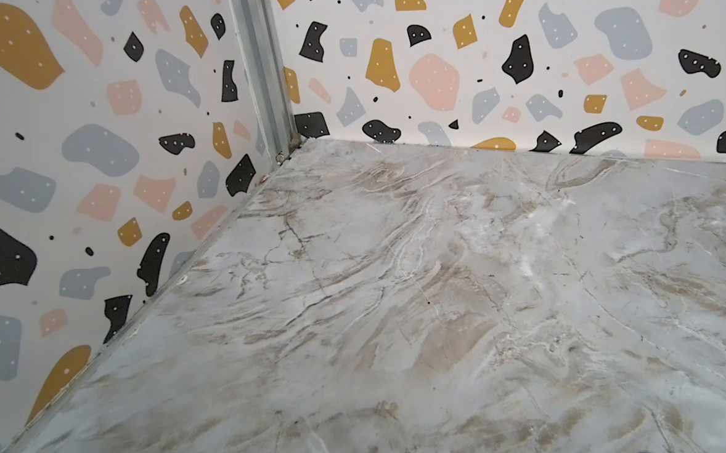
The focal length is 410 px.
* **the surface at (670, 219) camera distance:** 12.4 inches
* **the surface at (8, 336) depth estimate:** 11.1 inches
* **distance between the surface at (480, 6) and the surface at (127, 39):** 12.2 inches
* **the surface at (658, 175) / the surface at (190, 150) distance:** 17.4 inches
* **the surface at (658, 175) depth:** 14.4 inches
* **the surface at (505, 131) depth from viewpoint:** 18.2 inches
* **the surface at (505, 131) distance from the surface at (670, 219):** 7.7 inches
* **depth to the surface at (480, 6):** 16.0 inches
